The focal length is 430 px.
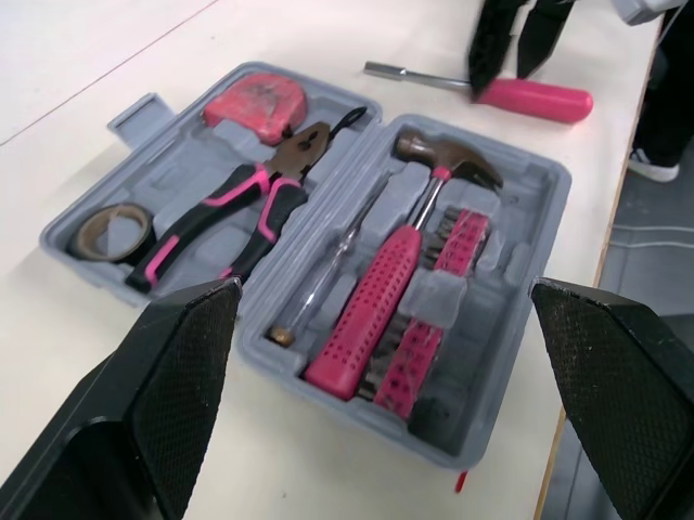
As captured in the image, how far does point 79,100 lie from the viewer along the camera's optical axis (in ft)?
1.074

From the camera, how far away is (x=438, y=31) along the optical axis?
39.1 centimetres

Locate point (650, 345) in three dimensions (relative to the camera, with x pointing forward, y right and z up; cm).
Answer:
(6.6, 4.7, -1.3)

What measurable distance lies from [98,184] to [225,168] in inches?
2.90

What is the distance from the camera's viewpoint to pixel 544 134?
32.0cm

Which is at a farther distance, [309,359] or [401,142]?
[401,142]

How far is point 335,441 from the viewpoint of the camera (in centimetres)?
19.5

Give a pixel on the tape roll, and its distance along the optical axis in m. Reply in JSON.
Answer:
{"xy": [107, 230], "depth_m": 0.244}

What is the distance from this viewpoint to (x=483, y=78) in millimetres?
315

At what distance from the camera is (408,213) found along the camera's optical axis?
0.253 m

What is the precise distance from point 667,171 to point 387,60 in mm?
1301

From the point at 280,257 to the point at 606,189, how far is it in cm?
22.7

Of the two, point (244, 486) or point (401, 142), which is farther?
point (401, 142)

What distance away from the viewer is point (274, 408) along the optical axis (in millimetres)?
202

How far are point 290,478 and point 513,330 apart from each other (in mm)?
124

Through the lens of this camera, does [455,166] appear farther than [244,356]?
Yes

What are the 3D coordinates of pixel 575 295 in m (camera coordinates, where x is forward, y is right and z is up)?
(0.086, 0.046, -0.007)

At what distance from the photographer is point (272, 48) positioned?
373 millimetres
